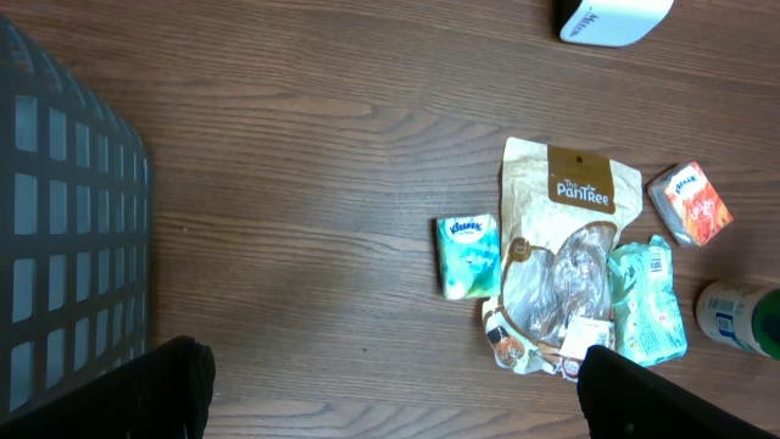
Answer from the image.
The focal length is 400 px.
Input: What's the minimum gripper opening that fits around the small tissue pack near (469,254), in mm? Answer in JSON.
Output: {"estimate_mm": 55}
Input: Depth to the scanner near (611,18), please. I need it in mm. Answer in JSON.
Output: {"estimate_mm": 373}
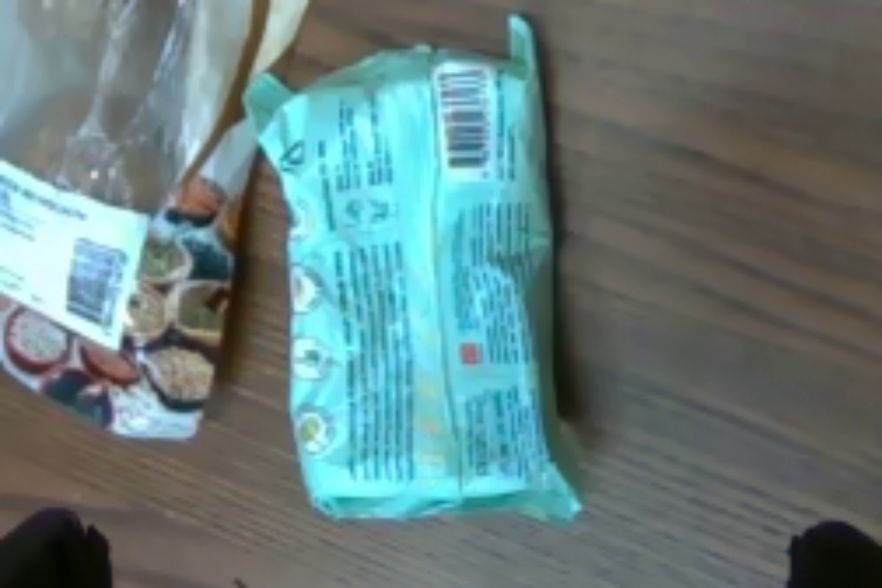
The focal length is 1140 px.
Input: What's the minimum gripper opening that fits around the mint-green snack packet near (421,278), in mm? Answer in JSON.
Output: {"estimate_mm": 67}
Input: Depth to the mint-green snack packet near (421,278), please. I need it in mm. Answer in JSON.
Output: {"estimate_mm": 289}
